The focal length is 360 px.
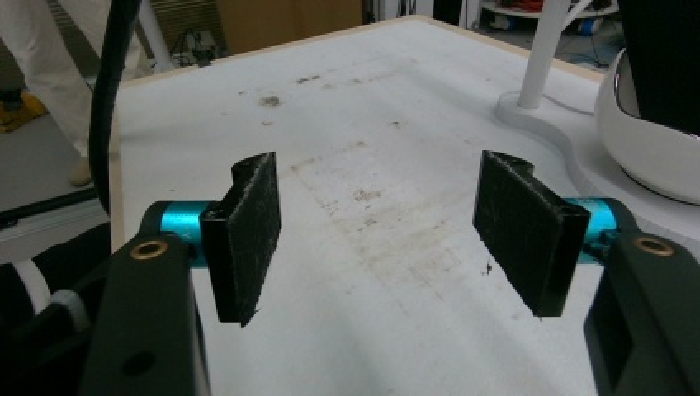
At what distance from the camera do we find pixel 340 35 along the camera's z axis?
0.61 metres

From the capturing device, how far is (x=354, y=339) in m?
0.19

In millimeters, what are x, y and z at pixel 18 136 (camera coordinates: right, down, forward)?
(-1684, -313, 1817)

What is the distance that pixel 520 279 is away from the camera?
9.0cm

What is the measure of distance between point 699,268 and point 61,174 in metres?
1.94

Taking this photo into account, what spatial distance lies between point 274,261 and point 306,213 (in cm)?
4.8

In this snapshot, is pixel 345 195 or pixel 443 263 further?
pixel 345 195

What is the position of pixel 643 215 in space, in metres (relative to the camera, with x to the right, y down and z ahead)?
(0.190, 0.012, 0.230)

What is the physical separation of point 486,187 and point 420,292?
0.12 metres

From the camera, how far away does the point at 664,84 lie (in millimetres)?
240

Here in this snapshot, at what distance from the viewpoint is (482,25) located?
2739 millimetres

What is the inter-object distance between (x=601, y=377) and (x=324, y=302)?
0.16 meters

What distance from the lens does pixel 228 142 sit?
360 millimetres

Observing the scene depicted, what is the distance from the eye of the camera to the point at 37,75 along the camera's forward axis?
114.0 cm

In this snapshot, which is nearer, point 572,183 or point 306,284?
point 306,284

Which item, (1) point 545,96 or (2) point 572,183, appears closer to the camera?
(2) point 572,183

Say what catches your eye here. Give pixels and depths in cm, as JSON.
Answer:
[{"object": "bowl", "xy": [651, 149], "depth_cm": 21.7}]

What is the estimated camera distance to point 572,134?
30.5 centimetres
